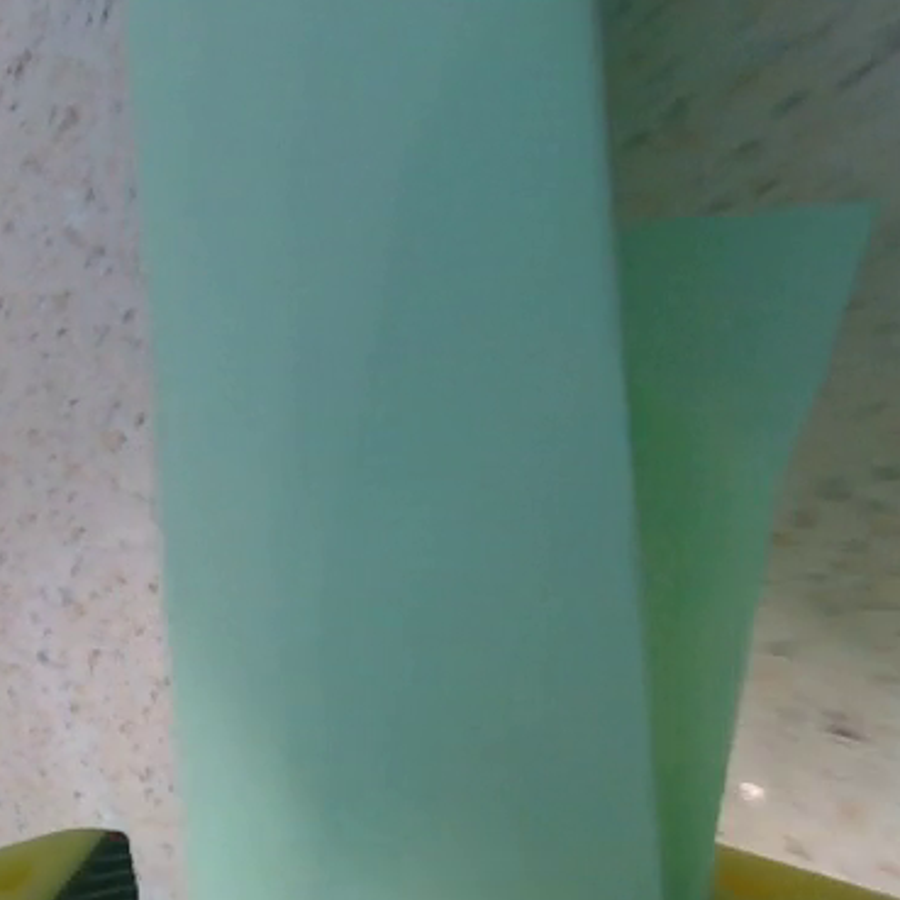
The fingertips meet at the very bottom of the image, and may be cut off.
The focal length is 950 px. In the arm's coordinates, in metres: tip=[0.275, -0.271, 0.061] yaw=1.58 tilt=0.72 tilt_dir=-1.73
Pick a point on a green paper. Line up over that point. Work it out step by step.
Green paper: at (735, 298)
Spot straight below the gripper: (639, 667)
Gap right in the image ≈ 0.007 m
Gap up in the image ≈ 0.051 m
Image right, in the arm's axes = (cos(yaw), sin(yaw)) = (cos(1.58), sin(1.58)) = (-0.009, 1.000)
Image up, in the arm's axes = (-sin(yaw), cos(yaw)) = (-1.000, -0.009)
Move = gap right × image right + gap up × image up = 0.007 × (-0.009, 1.000) + 0.051 × (-1.000, -0.009) = (-0.051, 0.007) m
Target = tip + move = (0.275, -0.271) + (-0.051, 0.007) = (0.224, -0.264) m
Distance to move = √((-0.051)² + 0.007²) = 0.051 m
Lined up before moving (within 0.02 m)? 0.051 ≥ 0.02, so no
